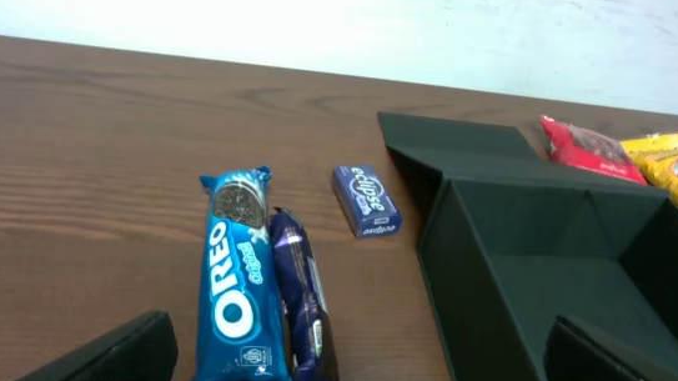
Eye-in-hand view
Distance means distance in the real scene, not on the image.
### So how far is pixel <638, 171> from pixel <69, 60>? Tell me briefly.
About 70.2 centimeters, straight-line.

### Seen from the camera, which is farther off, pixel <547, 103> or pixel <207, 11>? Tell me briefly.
Pixel <547, 103>.

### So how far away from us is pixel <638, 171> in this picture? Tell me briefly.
45.6 centimeters from the camera.

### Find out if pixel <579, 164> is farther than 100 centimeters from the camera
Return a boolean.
False

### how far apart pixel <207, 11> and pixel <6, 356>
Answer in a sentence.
It's about 46.5 centimeters.

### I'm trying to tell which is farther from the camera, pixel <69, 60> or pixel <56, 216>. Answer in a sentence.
Pixel <69, 60> sits farther back.

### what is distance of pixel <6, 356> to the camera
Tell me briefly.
23.3 centimeters.

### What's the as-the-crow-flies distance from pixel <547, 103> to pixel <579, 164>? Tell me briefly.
Approximately 24.2 centimeters.

